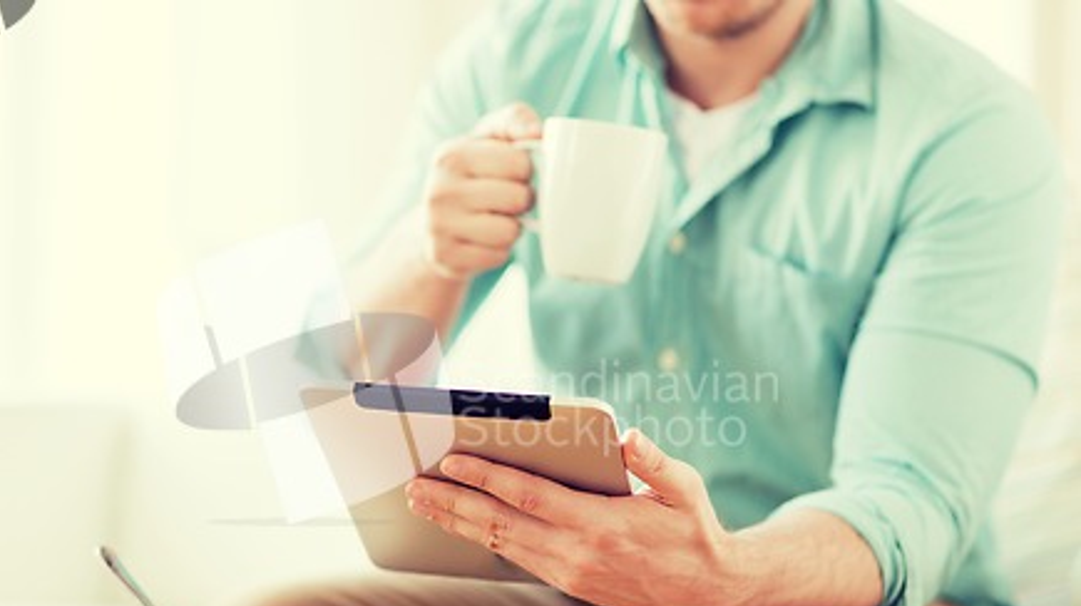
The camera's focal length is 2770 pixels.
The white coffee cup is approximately 0.3 ft in width.
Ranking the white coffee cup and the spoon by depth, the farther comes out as the white coffee cup.
